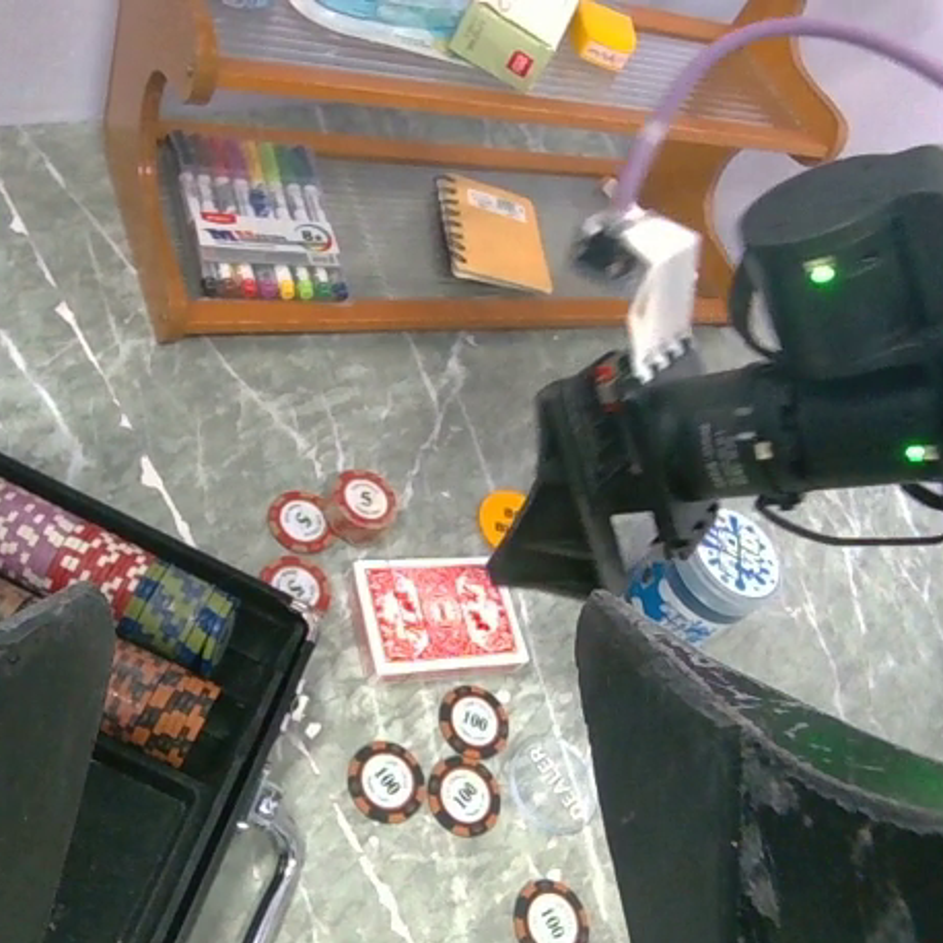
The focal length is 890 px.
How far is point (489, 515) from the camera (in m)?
0.553
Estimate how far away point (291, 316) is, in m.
0.557
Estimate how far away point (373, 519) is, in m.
0.500
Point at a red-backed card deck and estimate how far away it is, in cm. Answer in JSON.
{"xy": [437, 618], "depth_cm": 48.0}
